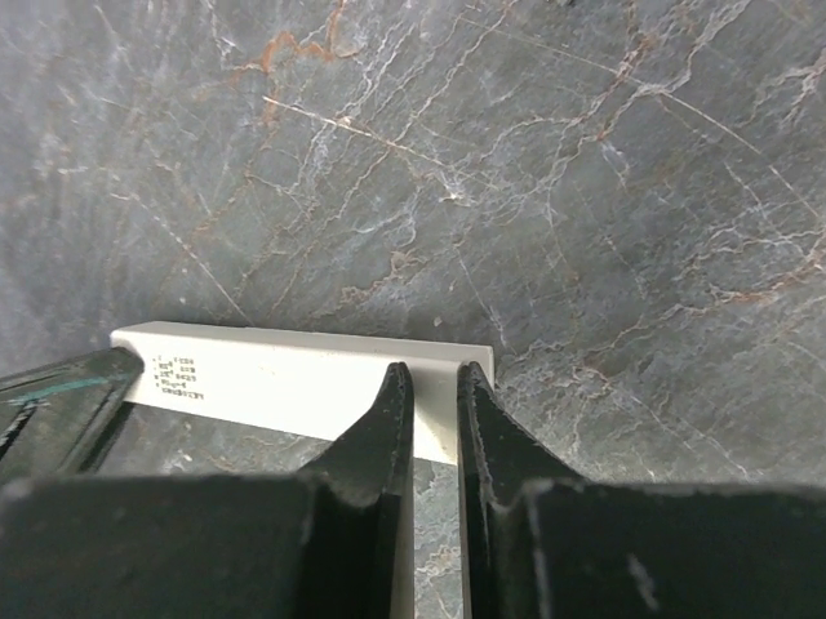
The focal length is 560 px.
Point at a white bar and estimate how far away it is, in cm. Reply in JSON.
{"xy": [291, 381], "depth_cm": 17.4}
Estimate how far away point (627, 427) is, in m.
0.150
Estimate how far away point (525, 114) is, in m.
0.148
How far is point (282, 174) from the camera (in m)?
0.191
